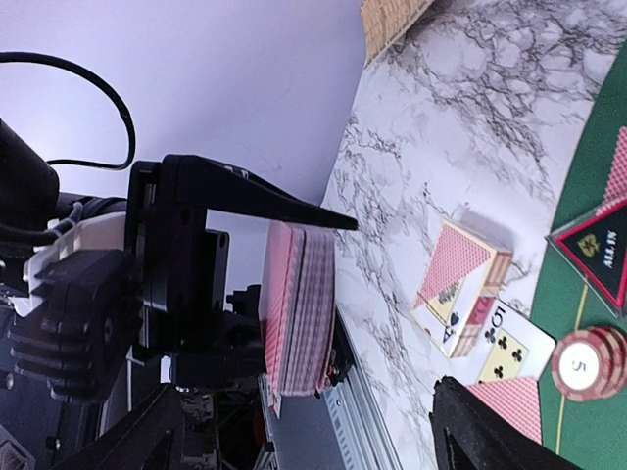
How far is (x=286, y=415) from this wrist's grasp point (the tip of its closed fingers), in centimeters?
65.3

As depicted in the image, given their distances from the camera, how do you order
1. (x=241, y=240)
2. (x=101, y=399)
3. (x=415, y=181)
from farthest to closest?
1. (x=241, y=240)
2. (x=415, y=181)
3. (x=101, y=399)

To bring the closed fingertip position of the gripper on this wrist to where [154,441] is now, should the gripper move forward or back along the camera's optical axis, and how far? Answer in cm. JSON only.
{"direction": "back", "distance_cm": 2.2}

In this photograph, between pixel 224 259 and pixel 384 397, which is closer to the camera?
pixel 224 259

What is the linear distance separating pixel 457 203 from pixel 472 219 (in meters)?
0.026

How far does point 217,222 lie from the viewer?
64.2cm

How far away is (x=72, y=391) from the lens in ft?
0.205

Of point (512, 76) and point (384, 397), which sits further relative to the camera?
point (384, 397)

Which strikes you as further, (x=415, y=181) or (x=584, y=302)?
(x=415, y=181)

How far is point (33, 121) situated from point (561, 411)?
0.757m

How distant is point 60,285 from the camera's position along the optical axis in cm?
6.4

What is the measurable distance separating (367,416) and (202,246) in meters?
0.309

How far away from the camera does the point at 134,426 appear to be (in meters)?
0.065

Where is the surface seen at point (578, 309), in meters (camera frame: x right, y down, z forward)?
(0.157, 0.045, 0.147)

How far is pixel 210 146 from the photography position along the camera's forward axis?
1.784 feet

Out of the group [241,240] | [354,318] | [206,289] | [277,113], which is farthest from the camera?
[241,240]

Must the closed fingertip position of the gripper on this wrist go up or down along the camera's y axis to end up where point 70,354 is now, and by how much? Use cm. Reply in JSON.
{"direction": "up", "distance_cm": 2.3}

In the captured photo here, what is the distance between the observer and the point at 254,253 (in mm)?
702

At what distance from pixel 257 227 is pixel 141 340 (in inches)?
20.58

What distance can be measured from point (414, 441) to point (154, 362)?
0.251m

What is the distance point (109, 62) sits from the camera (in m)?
0.420

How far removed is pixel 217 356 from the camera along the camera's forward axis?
14.4 centimetres

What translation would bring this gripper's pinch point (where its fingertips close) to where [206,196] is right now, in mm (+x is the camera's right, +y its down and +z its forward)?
(-42, -67, 41)

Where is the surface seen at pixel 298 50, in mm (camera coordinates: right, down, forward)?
(-11, -284, 476)

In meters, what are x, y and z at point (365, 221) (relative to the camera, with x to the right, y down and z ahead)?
(0.078, -0.014, 0.428)

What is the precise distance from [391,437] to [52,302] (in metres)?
0.346

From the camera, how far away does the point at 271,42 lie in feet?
1.517
